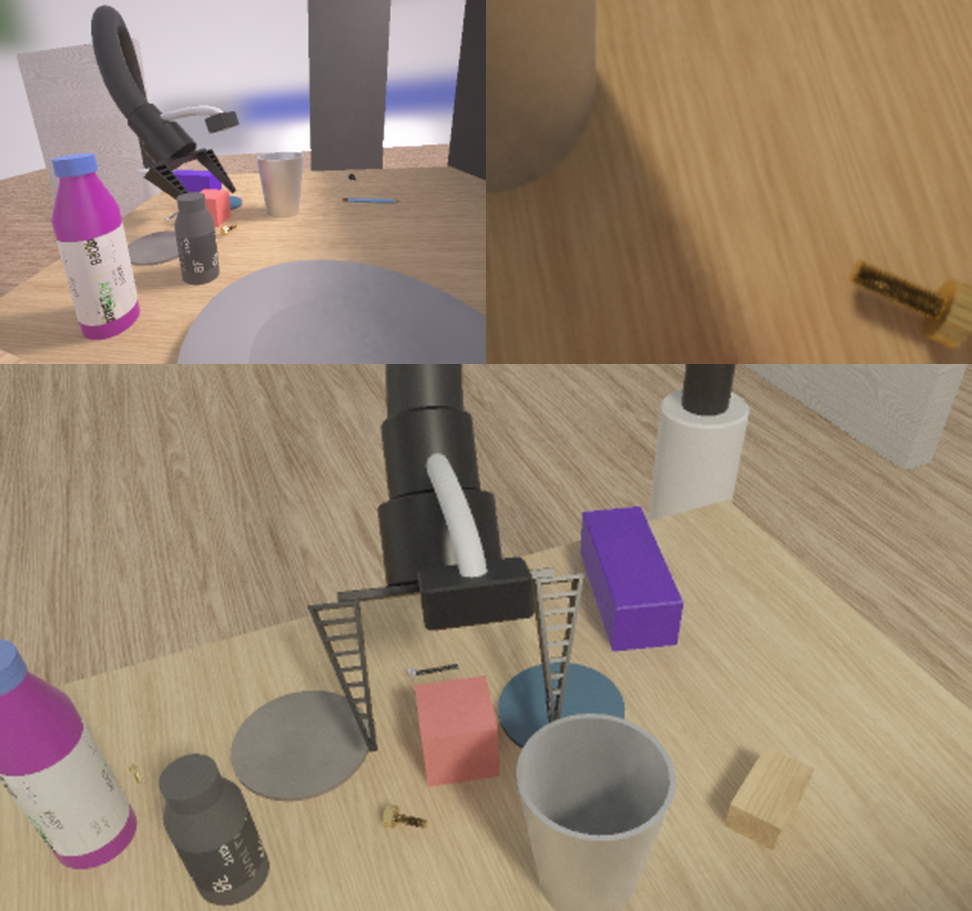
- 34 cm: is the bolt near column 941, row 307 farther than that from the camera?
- No.
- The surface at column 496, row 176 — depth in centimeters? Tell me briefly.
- Somewhere near 13.5 cm.
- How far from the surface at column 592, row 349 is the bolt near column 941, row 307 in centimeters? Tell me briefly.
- Looks like 7.8 cm.
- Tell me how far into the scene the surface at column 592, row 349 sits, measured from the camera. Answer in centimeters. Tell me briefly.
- Approximately 14.0 cm.
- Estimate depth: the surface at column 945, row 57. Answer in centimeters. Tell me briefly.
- It's roughly 17.1 cm from the lens.
